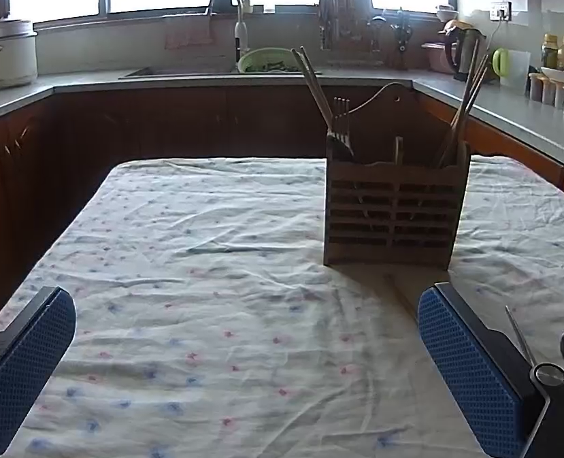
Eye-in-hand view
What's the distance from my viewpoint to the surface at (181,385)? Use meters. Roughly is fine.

The surface at (181,385) sits about 0.29 meters away.

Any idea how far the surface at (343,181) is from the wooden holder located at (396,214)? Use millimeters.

My estimate is 65 millimeters.

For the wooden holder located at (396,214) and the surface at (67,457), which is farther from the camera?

The wooden holder located at (396,214) is farther.

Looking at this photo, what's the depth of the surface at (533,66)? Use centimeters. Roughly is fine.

It's roughly 139 centimeters from the lens.

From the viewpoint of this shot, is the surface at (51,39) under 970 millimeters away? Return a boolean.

false

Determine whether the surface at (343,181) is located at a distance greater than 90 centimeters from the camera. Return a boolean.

false

